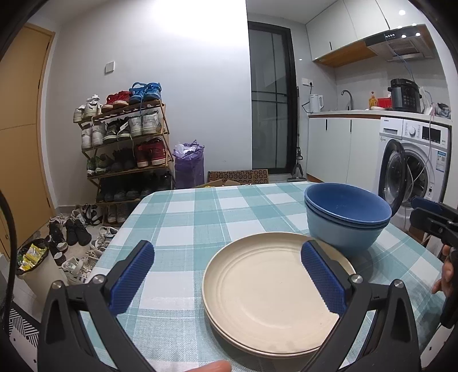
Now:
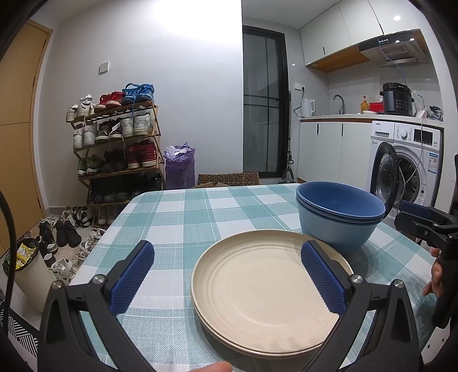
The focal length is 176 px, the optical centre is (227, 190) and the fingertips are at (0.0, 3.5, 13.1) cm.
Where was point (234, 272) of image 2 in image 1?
[243, 274]
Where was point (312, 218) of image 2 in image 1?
[319, 221]
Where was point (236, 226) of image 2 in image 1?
[245, 227]
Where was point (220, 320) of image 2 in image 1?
[228, 321]
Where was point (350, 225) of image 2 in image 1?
[356, 230]
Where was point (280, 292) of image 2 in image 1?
[286, 294]
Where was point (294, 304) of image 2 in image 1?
[298, 306]
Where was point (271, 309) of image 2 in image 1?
[276, 310]
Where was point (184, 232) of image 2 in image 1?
[195, 233]
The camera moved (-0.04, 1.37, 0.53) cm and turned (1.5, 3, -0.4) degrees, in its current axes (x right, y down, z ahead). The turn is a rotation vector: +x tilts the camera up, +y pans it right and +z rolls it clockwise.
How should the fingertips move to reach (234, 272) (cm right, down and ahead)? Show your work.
In image 1: (243, 274)
Lens distortion: small
Corrected for the turn = (243, 274) rotated by (-1.5, -3, 0.4) degrees = (233, 280)
Parallax in y = 280 - 272 = 8 px, too small to triangulate
Depth by eye ≈ 21.6 cm
Right of the camera ≈ 0.8 cm
Down from the camera ≈ 10.9 cm
Offset = (right, down, depth) - fingertips = (0.8, 10.9, 21.6) - (0.0, 3.5, 13.1) = (0.8, 7.4, 8.5) cm
Between the fingers? no
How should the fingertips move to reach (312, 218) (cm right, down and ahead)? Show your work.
In image 1: (319, 221)
Lens distortion: too large to triangulate
Depth by eye ≈ 22.8 cm
Right of the camera ≈ 12.2 cm
Down from the camera ≈ 4.0 cm
Offset = (right, down, depth) - fingertips = (12.2, 4.0, 22.8) - (0.0, 3.5, 13.1) = (12.2, 0.5, 9.7) cm
Between the fingers? no
